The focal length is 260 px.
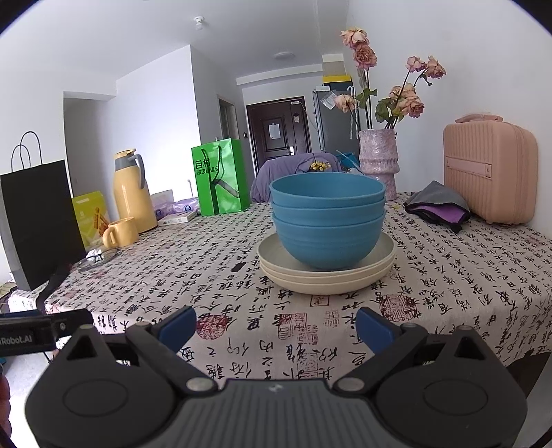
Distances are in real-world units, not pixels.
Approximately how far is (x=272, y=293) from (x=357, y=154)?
3.224 meters

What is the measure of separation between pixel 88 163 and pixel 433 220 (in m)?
4.612

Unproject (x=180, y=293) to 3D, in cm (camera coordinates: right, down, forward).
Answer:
(-14.5, 6.7, 36.2)

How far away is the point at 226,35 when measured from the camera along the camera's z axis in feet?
7.858

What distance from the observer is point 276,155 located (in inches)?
196.24

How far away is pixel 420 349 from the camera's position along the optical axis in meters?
0.075

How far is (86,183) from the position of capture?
11.028ft

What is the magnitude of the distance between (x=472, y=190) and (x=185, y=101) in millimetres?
3280

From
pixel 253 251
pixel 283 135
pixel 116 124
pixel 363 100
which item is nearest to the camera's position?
pixel 253 251

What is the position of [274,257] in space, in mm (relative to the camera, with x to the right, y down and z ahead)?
(-4, 13, 392)

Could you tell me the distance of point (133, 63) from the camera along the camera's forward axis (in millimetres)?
2442

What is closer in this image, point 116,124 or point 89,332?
point 89,332

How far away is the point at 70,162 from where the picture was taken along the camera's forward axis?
10.655 ft

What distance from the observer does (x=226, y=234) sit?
2.113 feet

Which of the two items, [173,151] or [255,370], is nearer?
[255,370]

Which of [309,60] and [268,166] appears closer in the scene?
[268,166]

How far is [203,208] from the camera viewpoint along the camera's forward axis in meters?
0.943

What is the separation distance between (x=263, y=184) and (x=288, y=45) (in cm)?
299.0

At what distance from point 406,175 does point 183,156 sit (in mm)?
2648

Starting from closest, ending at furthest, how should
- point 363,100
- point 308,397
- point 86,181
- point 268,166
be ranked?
point 308,397, point 363,100, point 268,166, point 86,181

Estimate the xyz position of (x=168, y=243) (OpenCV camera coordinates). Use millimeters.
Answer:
(-292, -15, 650)

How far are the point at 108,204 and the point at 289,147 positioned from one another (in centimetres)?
355.5

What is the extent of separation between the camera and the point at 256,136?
490.5cm
